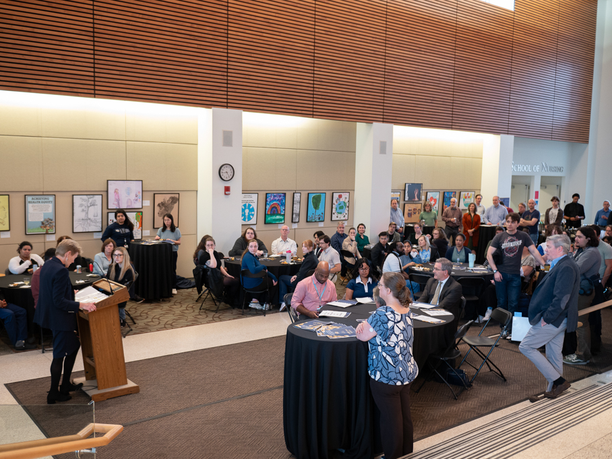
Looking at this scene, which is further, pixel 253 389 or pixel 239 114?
pixel 239 114

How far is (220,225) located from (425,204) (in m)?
6.56

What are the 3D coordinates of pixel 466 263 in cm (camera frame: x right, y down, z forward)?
(301, 63, 949)

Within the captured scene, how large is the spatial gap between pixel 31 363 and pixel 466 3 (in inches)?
544

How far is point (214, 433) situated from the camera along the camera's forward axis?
184 inches

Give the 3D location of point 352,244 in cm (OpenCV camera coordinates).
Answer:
(100, 32, 1100)

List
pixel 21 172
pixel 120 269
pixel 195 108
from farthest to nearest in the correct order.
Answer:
pixel 195 108, pixel 21 172, pixel 120 269

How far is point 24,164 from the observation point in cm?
913

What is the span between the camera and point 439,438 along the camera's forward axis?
4593 mm

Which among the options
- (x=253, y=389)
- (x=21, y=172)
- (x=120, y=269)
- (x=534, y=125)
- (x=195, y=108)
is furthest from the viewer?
(x=534, y=125)

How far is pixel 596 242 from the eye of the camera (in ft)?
21.9

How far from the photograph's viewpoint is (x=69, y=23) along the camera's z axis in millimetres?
8685

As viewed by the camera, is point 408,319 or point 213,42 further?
point 213,42

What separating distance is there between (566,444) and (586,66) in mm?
17846

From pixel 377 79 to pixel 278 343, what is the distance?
799 cm

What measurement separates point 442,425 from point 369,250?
22.3ft

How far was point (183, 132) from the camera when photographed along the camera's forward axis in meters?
10.9

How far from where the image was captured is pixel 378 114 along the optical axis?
1287 cm

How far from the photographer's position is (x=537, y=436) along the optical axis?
13.3 feet

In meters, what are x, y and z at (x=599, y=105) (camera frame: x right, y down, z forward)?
(10.84, -4.58, 18.76)

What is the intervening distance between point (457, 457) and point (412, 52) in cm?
1158

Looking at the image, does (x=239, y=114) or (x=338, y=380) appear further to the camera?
(x=239, y=114)

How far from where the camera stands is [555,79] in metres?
17.0
